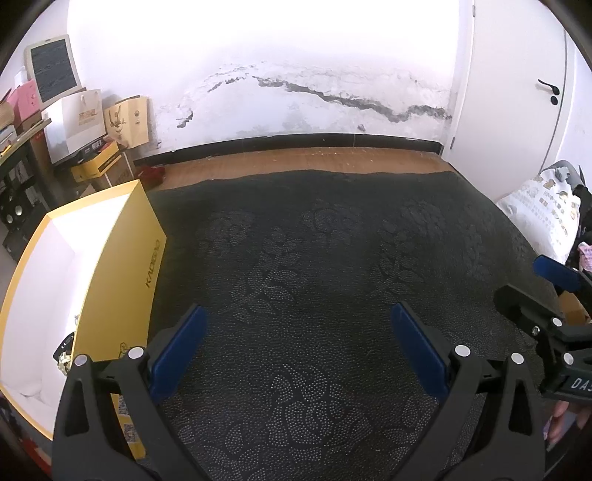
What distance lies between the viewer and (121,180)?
3.462 feet

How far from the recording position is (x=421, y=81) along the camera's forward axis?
1157 mm

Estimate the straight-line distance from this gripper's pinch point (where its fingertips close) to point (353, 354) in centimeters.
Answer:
11.6

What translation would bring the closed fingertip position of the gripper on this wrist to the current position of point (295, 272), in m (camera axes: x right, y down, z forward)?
(-0.001, 0.005, 0.135)

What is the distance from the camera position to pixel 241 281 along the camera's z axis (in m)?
0.256

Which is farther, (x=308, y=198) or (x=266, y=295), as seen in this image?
(x=308, y=198)

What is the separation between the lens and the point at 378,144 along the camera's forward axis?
152.6 cm

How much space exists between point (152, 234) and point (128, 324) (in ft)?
0.416

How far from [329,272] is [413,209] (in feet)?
0.659

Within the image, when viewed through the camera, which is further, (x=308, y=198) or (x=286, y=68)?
(x=286, y=68)

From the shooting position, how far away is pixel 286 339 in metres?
0.209

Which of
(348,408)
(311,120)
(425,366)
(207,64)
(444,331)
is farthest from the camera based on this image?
(311,120)

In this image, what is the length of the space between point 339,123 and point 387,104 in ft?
1.300

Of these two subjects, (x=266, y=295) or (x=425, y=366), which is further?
(x=266, y=295)

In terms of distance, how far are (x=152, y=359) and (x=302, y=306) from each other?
18.5 cm

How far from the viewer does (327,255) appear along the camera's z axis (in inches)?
11.16

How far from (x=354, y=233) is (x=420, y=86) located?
1.632 m

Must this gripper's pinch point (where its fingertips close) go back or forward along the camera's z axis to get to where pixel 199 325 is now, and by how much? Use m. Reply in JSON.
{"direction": "back", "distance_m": 0.031}

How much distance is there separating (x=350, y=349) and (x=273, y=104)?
1456mm

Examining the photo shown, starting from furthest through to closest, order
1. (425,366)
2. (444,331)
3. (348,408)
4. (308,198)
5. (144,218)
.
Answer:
(308,198)
(144,218)
(444,331)
(348,408)
(425,366)

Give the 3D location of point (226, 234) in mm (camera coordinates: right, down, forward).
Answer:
(-98, -6, 308)

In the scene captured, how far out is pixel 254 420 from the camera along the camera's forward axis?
151 millimetres

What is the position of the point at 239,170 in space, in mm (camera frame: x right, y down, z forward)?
(-350, -417, 1307)

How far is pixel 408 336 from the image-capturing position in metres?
0.087

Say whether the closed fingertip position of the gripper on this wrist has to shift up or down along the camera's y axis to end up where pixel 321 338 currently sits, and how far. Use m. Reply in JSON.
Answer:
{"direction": "down", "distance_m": 0.064}

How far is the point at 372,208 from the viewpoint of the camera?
34.8 cm

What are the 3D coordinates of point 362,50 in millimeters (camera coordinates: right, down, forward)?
(414, -1197, 1019)
